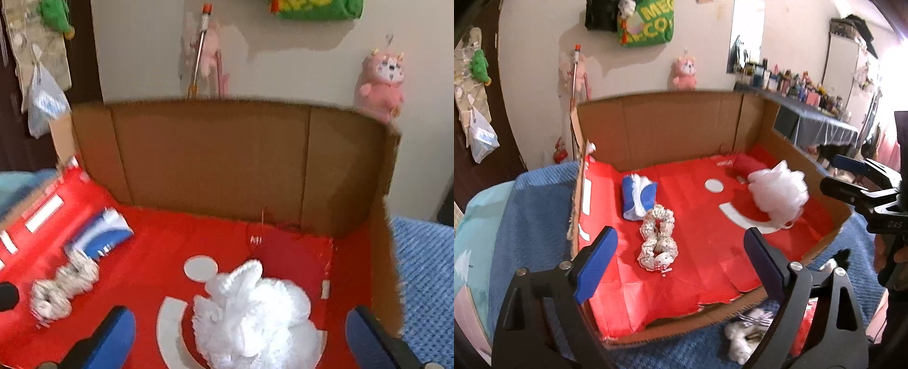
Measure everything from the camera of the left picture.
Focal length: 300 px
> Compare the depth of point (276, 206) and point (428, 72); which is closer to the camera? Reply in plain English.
Point (276, 206) is closer to the camera.
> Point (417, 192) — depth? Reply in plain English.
Somewhere near 114.1 cm.
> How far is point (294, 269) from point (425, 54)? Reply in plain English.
Roughly 111.6 cm in a straight line.
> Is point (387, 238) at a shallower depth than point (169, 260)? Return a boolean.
true
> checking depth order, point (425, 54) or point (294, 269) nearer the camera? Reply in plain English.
I'd say point (294, 269).
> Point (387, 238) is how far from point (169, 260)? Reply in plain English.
My estimate is 20.0 cm.
